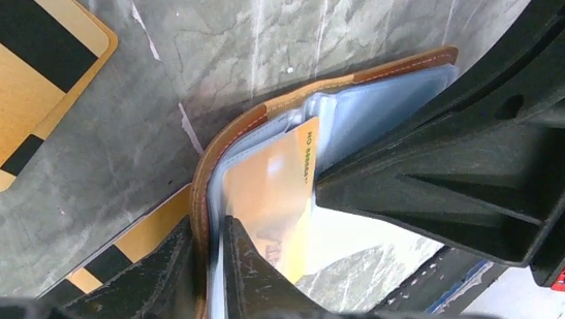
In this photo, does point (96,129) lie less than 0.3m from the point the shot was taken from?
Yes
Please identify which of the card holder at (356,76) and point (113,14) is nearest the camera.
Point (113,14)
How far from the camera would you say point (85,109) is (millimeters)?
122mm
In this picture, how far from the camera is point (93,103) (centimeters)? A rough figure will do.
12cm
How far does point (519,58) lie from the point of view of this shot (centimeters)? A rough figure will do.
15cm
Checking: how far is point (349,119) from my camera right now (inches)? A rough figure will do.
7in
